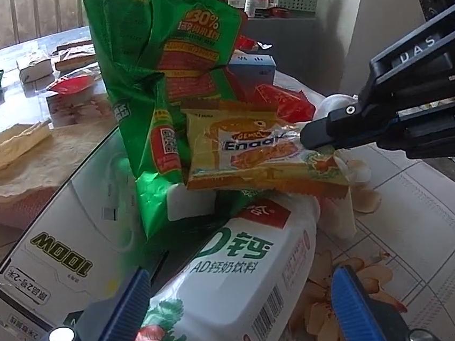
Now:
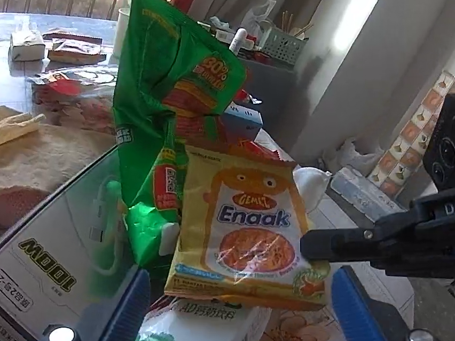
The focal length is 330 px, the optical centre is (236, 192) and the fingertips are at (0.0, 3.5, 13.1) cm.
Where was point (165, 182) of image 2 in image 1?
[162, 144]
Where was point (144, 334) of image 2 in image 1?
[154, 304]
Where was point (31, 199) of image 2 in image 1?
[46, 197]
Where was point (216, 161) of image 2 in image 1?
[208, 116]
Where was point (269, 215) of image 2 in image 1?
[267, 139]
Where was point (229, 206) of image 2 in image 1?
[230, 141]
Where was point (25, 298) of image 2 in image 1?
[42, 291]
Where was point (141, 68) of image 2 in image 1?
[110, 41]
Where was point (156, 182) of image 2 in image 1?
[154, 146]
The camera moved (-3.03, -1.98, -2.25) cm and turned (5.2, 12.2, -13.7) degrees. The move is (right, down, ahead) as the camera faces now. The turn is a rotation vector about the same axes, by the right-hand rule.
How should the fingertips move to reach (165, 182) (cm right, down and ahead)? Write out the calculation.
Match in image 1: (162, 144)
Lens distortion: small
Without the rotation = (162, 144) rotated by (-5.2, -12.2, 13.7) degrees = (96, 146)
Shift in x = 96 - 165 = -69 px
Pixels from centre = 96 - 236 = -140 px
Depth = (focal length * move right - pixels from centre * move ahead) / shift = (330 * (-3.03) - (-140) * (-2.25)) / (-69) = (-999.9 - 315) / (-69) = -1314.9 / (-69) = 19.1 cm
Right of the camera = (x - centre x) * depth / focal length = (165 - 236) * 19.1 / 330 = -4.1 cm
Down from the camera = (y - centre y) * depth / focal length = (182 - 192) * 19.1 / 330 = -0.6 cm
From the fingertips = (right, down, depth) - fingertips = (-4.1, -0.6, 19.1) - (0.0, 3.5, 13.1) = (-4.1, -4.1, 6.0) cm
Would the fingertips close on that exact spot? no
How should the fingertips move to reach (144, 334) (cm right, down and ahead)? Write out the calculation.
Match in image 1: (154, 304)
Lens distortion: large, but it mostly cancels out here
Without the rotation = (154, 304) rotated by (-5.2, -12.2, 13.7) degrees = (38, 316)
Shift in x = 38 - 144 = -106 px
Pixels from centre = 38 - 236 = -198 px
Depth = (focal length * move right - pixels from centre * move ahead) / shift = (330 * (-3.03) - (-198) * (-2.25)) / (-106) = (-999.9 - 445.5) / (-106) = -1445.4 / (-106) = 13.6 cm
Right of the camera ~ -4.2 cm
Down from the camera ~ 6.5 cm
From the fingertips = (right, down, depth) - fingertips = (-4.2, 6.5, 13.6) - (0.0, 3.5, 13.1) = (-4.2, 3.0, 0.5) cm
Would the fingertips close on that exact spot? no
